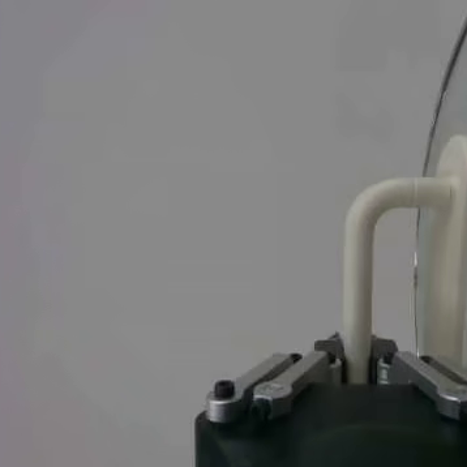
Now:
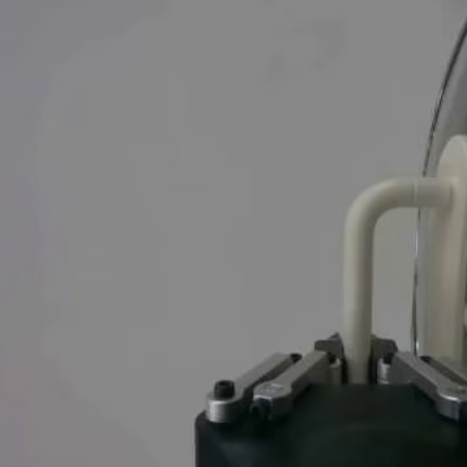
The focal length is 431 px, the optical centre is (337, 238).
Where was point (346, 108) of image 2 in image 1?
[410, 95]
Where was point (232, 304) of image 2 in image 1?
[272, 268]
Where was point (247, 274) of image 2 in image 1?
[290, 241]
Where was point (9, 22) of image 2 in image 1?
out of view
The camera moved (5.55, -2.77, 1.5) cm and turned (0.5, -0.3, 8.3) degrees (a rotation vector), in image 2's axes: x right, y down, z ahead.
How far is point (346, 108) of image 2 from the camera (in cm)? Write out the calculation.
Same point in image 1: (410, 95)
Lens distortion: small
With the camera's turn undone = (410, 95) rotated by (-0.5, 0.3, -8.3) degrees = (391, 90)
Disparity in x = 391 - 346 = 45 px
Pixels from centre = 391 - 337 = 54 px
Depth = (focal length · move right - pixels from centre · move ahead) / disparity = (431 · 5.55 - 54 · 1.5) / 45 = (2392.05 - 81) / 45 = 2311.05 / 45 = 51.4 cm
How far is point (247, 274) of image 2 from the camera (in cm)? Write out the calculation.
Same point in image 1: (290, 241)
Lens distortion: small
With the camera's turn undone = (290, 241) rotated by (-0.5, 0.3, -8.3) degrees = (293, 251)
Disparity in x = 293 - 247 = 46 px
Pixels from centre = 293 - 337 = -44 px
Depth = (focal length · move right - pixels from centre · move ahead) / disparity = (431 · 5.55 - (-44) · 1.5) / 46 = (2392.05 - (-66)) / 46 = 2458.05 / 46 = 53.4 cm
